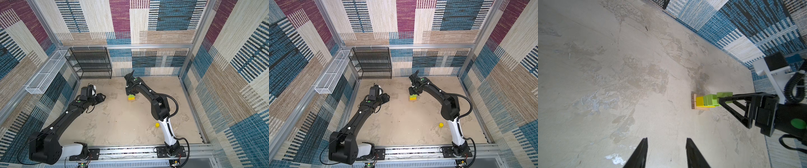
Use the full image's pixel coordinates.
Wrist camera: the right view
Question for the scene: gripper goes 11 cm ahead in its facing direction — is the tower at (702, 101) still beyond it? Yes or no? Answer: Yes
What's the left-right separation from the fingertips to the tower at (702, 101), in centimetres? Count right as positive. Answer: +11.7
